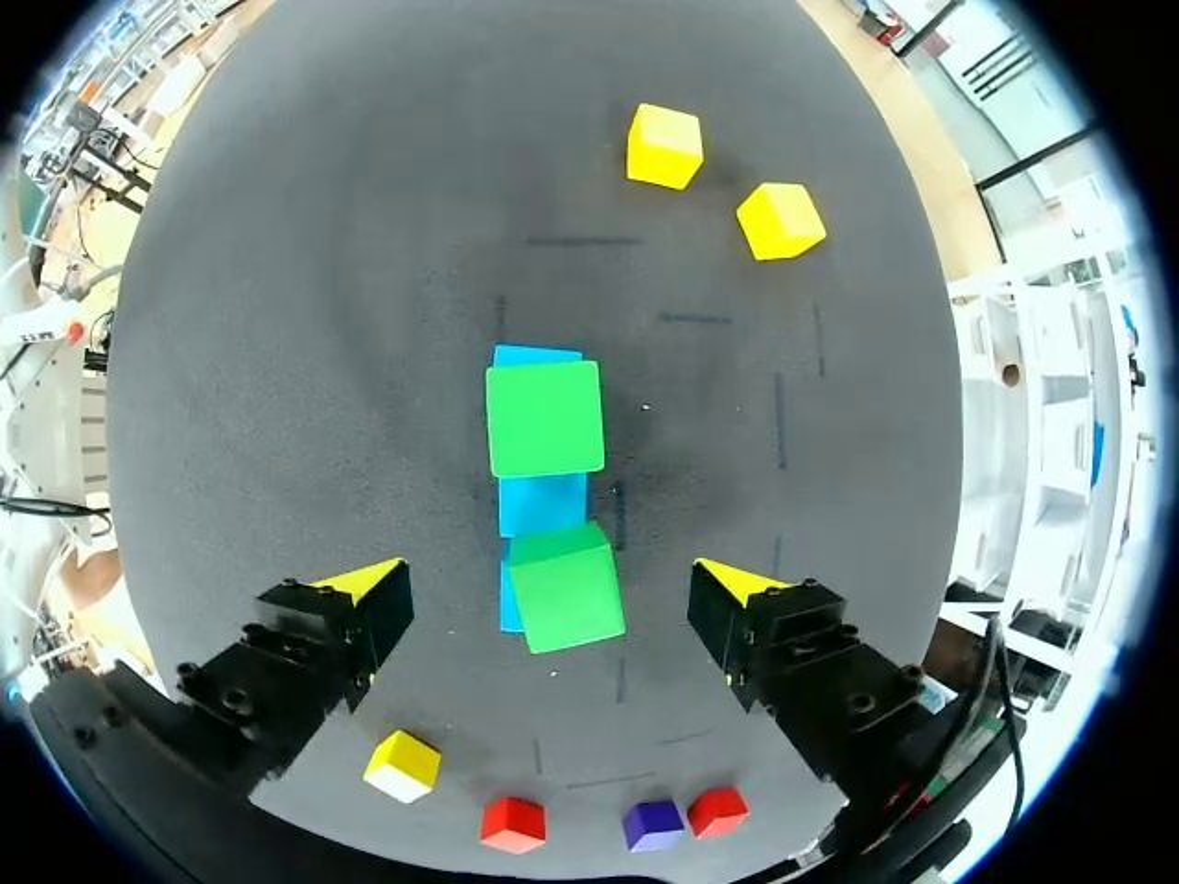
Teleop here, how wide is the green cube at (542, 406) so I can set the jaws (mm)? No need to be exact. Leave out the unit.
29

